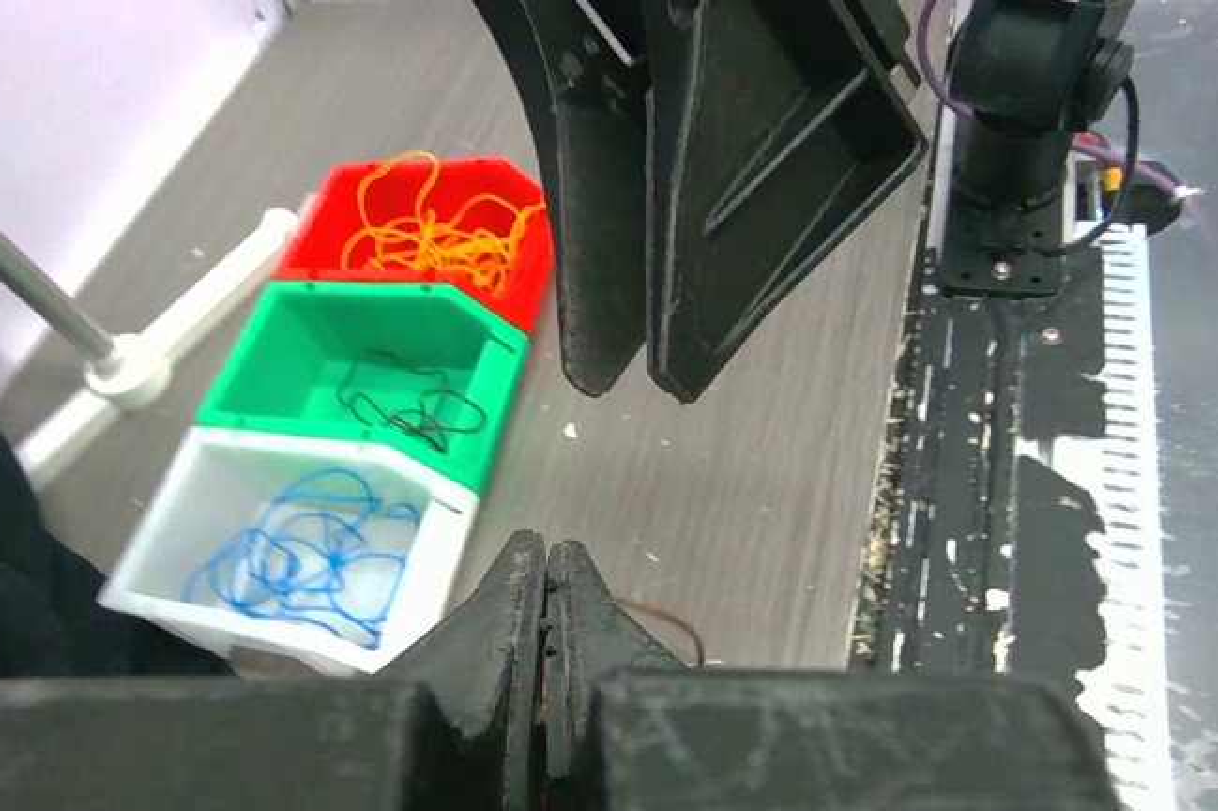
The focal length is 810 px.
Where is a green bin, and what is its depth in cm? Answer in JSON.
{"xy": [381, 365], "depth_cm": 59.5}
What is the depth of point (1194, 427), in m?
0.438
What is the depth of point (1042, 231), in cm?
52.0
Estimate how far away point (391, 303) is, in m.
0.531
